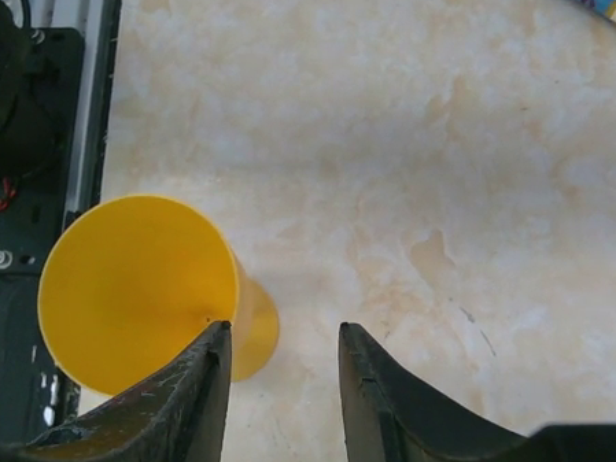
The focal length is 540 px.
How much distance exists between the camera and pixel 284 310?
374 millimetres

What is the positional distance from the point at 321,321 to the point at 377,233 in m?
0.07

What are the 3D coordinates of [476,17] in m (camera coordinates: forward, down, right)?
(0.428, -0.167, 0.132)

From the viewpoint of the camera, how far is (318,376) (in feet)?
1.19

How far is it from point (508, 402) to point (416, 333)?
2.92 inches

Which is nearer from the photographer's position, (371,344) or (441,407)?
(441,407)

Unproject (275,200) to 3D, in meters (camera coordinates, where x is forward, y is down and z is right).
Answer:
(0.396, -0.022, -0.024)

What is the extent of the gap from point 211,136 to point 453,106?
18.4 cm

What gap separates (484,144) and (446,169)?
1.37 inches

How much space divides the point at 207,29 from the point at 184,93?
5.9cm

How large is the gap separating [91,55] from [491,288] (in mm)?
357

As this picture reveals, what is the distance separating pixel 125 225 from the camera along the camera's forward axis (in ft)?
0.78

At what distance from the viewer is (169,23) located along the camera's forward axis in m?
0.44

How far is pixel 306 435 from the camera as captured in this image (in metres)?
0.35

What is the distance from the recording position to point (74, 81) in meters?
0.42

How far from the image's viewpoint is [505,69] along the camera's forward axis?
415 mm

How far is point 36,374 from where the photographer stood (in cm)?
36.6

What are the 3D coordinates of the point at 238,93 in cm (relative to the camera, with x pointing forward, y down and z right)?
(42.0, -10.6, -5.4)

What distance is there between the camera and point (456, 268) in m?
0.38

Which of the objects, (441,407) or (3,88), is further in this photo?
(3,88)

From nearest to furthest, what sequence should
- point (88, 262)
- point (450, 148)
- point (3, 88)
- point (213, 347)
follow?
point (213, 347) < point (88, 262) < point (3, 88) < point (450, 148)

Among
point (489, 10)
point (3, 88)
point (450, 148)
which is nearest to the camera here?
point (3, 88)

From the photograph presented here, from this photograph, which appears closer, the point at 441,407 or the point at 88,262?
the point at 441,407
